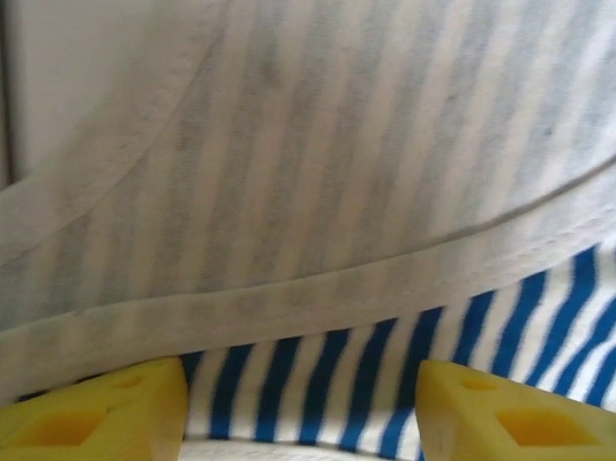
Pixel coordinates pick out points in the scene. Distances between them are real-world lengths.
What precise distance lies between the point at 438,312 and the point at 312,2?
0.066 meters

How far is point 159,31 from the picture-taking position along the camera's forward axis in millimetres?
76

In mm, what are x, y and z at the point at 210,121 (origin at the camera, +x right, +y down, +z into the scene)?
(-18, -20, 81)

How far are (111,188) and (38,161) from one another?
0.044 ft

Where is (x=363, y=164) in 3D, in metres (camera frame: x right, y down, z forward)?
(0.011, -0.013, 0.087)

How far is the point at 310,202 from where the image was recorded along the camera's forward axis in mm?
88

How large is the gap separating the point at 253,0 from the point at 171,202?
3.9cm

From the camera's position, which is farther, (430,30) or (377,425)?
(377,425)

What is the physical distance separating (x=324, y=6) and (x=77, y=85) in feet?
0.148

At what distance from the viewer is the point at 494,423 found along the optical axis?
68 mm

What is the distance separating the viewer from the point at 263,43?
0.078 m

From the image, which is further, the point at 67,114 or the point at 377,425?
the point at 377,425

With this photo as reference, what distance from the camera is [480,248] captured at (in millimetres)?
95

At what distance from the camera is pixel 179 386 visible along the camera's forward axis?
0.294 feet

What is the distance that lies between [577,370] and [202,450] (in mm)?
87

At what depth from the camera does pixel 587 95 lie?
88 millimetres

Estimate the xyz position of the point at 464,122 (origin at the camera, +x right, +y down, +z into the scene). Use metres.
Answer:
(0.030, -0.021, 0.087)

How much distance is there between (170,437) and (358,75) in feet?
0.248

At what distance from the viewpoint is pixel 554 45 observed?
0.085 m

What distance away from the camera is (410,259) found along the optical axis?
0.307ft
